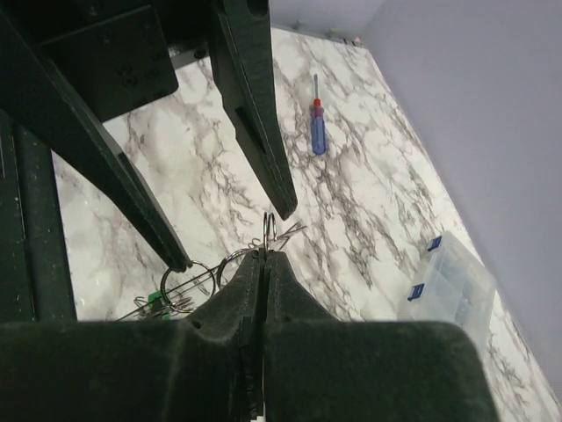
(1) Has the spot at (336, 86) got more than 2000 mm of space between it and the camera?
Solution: No.
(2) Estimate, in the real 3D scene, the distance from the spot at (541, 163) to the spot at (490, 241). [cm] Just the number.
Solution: 17.3
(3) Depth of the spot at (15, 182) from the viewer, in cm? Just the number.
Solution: 35.3
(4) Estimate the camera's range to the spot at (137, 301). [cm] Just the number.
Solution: 35.7
